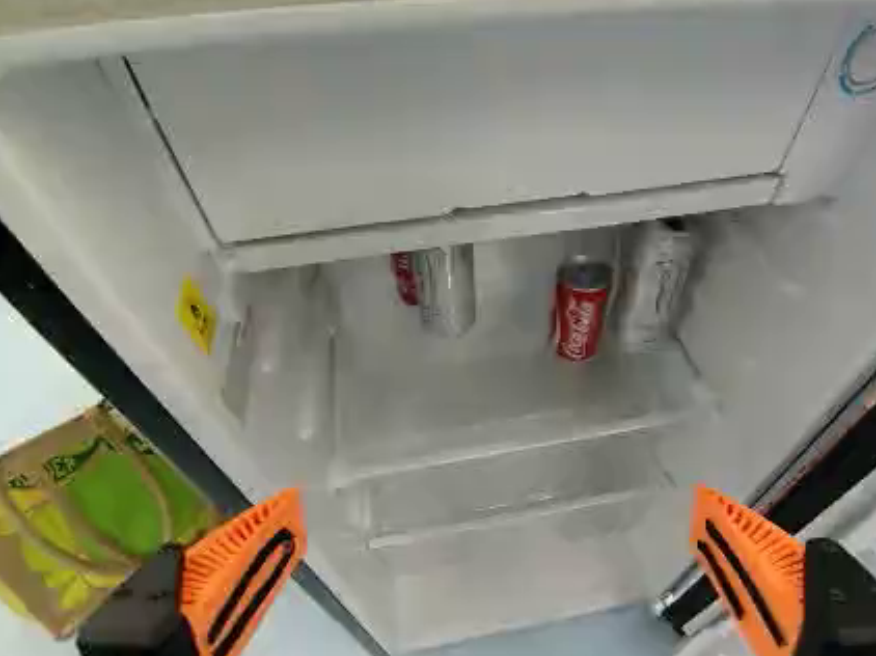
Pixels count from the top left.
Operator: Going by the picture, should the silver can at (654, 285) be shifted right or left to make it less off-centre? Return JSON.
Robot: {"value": "left"}
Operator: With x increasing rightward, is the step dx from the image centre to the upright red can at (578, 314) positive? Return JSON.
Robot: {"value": "yes"}
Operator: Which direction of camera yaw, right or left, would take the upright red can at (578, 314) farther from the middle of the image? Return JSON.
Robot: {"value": "left"}
